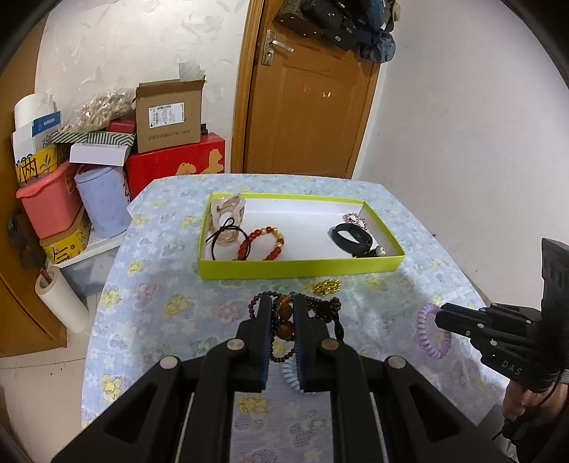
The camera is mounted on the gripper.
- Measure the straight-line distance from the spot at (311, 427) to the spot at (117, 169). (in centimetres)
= 79.3
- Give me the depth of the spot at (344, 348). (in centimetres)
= 7.0
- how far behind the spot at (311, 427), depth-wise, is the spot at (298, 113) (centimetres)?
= 84.1
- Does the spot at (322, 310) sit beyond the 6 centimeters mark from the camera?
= yes
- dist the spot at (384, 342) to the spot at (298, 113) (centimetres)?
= 109.6
